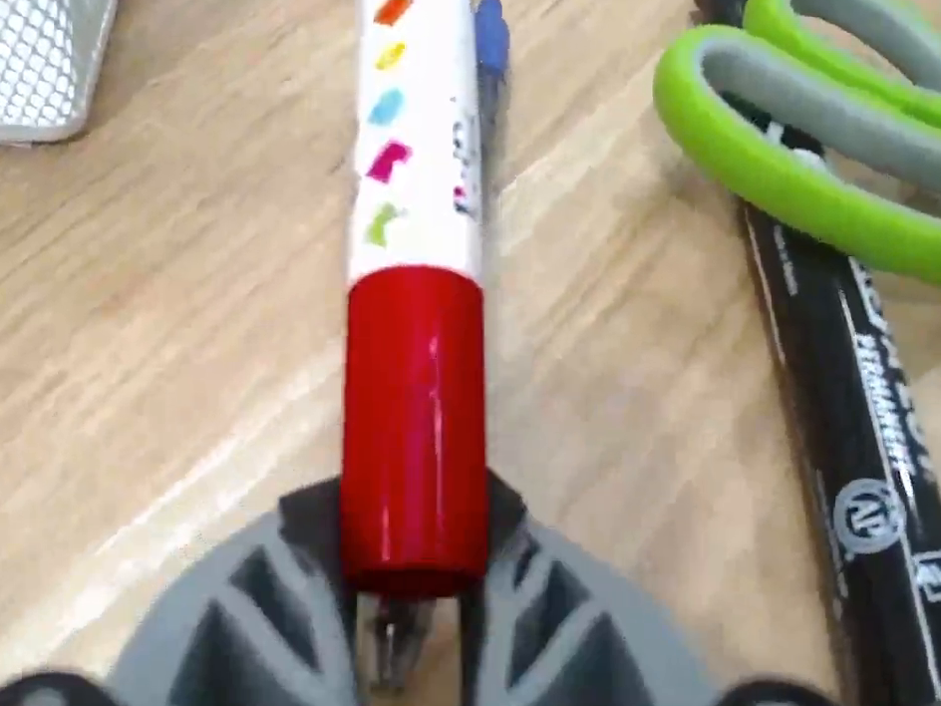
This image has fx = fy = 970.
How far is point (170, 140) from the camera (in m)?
0.194
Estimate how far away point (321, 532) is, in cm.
10.0
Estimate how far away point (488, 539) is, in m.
0.101
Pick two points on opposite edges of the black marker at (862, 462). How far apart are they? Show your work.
True size ≈ 1.8 cm
Endpoints: (803, 478), (925, 447)
Size in pixels = √((925 − 803)² + (478 − 447)²) = 126 px
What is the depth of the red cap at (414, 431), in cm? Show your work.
True size ≈ 3.6 cm
Endpoints: (414, 267), (414, 598)
Size in pixels = 598 − 267 = 331 px
Depth = focal length × true size / size in pixels = 970 × 3.6 / 331 = 10.5 cm
